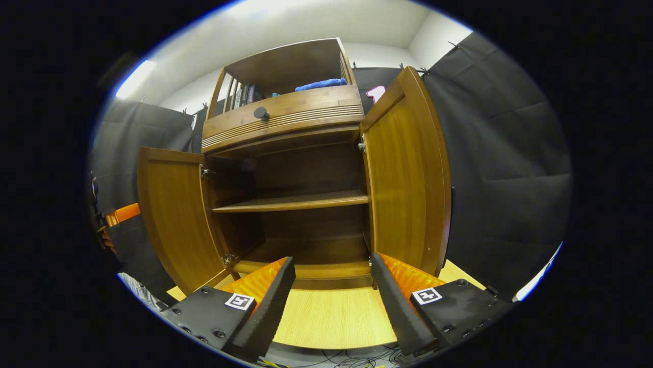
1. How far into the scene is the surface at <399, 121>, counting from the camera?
8.3 inches
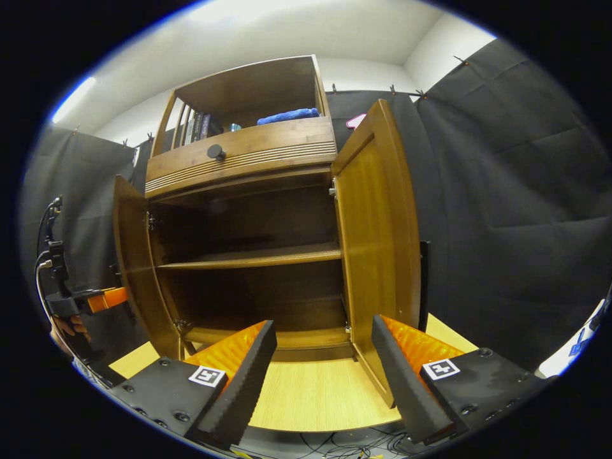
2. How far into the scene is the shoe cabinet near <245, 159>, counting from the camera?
18.5 inches
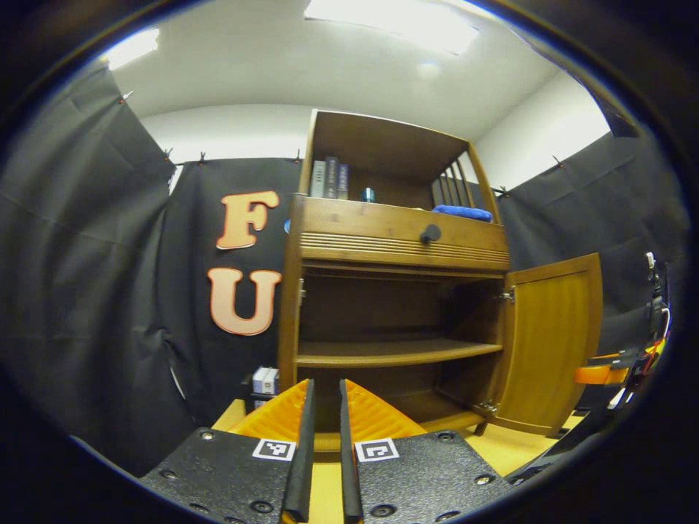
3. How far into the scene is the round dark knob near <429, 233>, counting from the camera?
18.0 inches
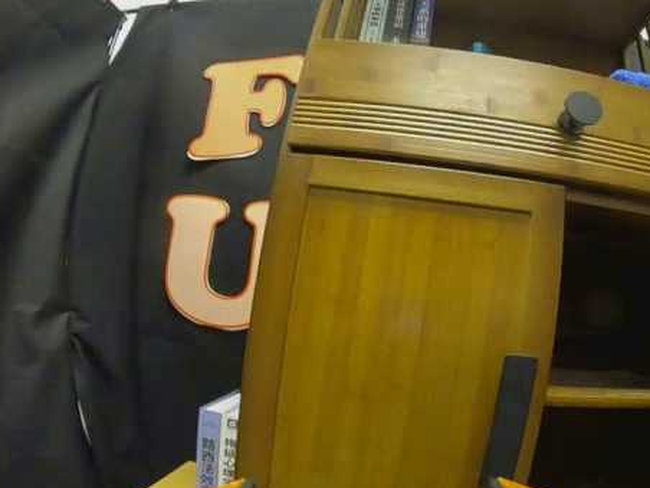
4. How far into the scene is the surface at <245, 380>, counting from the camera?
15.2 inches
